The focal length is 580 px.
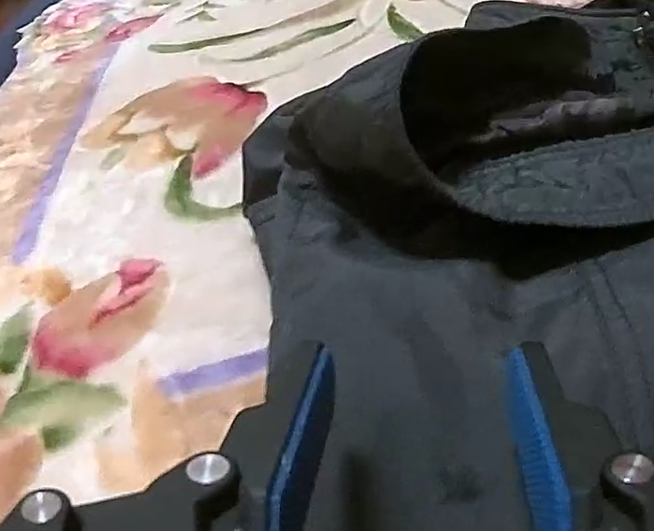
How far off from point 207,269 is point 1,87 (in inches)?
19.53

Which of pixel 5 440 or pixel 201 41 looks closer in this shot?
pixel 5 440

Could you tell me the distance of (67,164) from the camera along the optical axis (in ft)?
1.365

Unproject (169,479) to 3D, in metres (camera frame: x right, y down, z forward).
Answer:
(-0.024, 0.031, 0.078)

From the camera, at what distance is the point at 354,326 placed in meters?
0.172

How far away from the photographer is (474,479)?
13.2 centimetres

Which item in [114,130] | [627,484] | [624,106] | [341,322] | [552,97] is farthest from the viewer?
[114,130]

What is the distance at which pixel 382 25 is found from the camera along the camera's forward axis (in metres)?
0.503

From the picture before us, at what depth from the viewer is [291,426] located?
0.304ft

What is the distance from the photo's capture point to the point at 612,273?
0.513 ft

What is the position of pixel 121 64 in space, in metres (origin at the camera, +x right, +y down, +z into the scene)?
(-0.223, -0.203, 0.551)

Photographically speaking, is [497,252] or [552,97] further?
[552,97]

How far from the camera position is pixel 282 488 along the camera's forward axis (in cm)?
7.9

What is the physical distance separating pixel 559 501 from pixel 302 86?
0.407 meters

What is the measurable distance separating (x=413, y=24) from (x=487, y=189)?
14.22 inches

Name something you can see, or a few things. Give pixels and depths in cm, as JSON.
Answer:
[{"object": "plush floral blanket", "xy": [76, 152], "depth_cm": 42.9}]

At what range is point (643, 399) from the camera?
4.96 inches

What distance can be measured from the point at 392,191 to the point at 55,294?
0.691 feet
